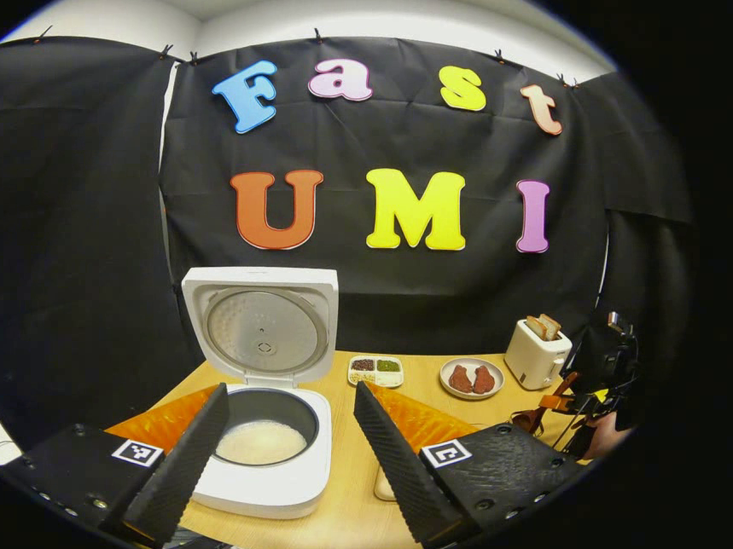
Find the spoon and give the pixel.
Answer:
(528, 419)

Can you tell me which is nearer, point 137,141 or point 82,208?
point 82,208

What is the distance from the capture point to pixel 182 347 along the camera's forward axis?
88.4 cm

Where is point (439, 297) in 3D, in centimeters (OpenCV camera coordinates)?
(25.6, 9.0, 91.7)

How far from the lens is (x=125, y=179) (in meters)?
0.583

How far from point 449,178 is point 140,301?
3.834 ft

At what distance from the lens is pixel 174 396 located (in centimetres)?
47.0

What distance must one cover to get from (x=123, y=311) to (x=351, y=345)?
82.0cm

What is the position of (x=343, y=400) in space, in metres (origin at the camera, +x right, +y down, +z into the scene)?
(-0.040, 0.345, 0.596)

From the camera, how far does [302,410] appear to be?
0.398 meters

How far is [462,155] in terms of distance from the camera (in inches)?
32.48

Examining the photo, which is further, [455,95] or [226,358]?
[455,95]

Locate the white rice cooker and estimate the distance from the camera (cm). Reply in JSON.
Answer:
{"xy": [261, 470], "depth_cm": 24.3}

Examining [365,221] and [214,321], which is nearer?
[214,321]

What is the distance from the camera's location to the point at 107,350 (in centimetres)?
54.8

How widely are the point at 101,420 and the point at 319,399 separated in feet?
2.862

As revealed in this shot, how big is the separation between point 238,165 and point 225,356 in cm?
73.3

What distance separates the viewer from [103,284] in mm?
550

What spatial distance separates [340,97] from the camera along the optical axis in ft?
2.476
